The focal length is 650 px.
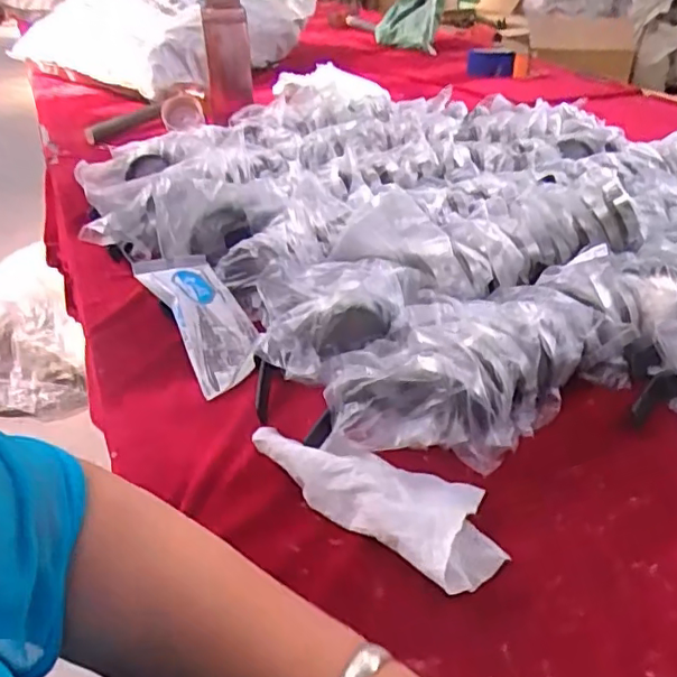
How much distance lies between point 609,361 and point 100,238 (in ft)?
1.796

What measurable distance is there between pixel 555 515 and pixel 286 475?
18.6 cm

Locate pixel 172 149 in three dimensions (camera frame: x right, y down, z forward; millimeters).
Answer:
(-222, -252, 861)

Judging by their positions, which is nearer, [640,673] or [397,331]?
[640,673]

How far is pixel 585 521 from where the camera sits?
0.432 metres

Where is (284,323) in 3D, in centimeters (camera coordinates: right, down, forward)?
(-4.6, -1.3, 54.2)

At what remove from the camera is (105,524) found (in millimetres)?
314

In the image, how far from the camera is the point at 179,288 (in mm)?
620

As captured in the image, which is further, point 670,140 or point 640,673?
point 670,140

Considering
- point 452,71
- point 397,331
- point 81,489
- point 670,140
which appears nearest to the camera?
point 81,489

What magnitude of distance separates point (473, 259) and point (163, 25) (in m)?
1.070

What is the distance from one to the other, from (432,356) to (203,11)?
98.1 centimetres

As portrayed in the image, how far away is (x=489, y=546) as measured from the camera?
1.336ft

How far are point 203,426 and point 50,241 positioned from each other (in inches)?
27.88

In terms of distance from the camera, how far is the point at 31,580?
0.270 m

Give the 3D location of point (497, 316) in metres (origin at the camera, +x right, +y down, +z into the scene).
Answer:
(0.118, -0.016, 0.483)

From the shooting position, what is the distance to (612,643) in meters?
0.358

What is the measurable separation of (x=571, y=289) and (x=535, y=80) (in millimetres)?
1227

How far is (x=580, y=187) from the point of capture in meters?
0.654

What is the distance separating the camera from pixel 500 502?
0.442m

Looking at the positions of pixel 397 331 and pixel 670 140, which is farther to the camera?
pixel 670 140

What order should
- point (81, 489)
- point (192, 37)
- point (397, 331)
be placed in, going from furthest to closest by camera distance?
point (192, 37) > point (397, 331) > point (81, 489)

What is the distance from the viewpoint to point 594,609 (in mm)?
378
